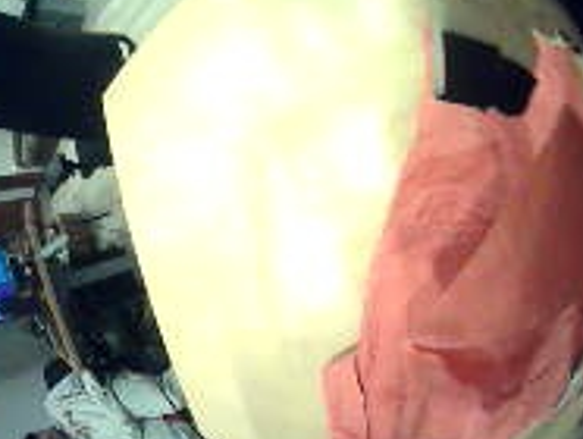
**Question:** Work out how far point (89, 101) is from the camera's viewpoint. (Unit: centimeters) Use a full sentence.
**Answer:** The camera's distance to point (89, 101) comes out to 48.1 centimetres.

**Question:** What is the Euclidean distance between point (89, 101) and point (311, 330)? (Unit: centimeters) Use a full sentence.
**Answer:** The 3D distance between point (89, 101) and point (311, 330) comes to 79.9 centimetres.

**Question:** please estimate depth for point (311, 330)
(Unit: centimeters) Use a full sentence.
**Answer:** Relative to the camera, point (311, 330) sits at a depth of 20.2 centimetres.

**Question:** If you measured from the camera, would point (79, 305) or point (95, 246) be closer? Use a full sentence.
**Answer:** Between point (79, 305) and point (95, 246), the one that comes first in depth is point (79, 305).

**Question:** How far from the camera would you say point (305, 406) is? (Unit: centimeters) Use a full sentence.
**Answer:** The distance between the lens and point (305, 406) is 21.3 centimetres.

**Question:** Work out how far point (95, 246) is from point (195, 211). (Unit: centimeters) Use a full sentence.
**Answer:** Point (95, 246) and point (195, 211) sit about 253.7 centimetres from each other.

